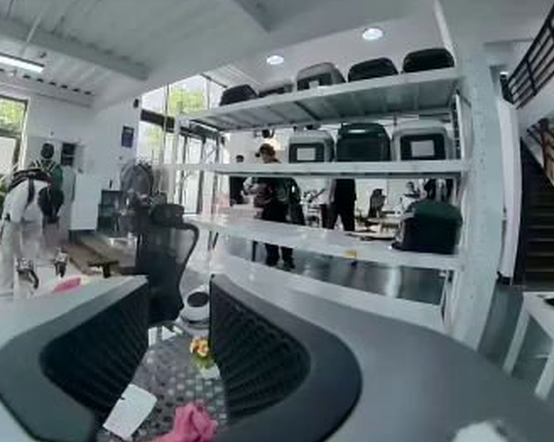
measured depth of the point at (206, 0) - 160.1 cm
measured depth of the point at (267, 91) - 175.9 cm
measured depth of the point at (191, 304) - 199.0 cm
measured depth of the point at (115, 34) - 180.8 cm
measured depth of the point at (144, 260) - 175.0 cm
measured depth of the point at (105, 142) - 391.9 cm
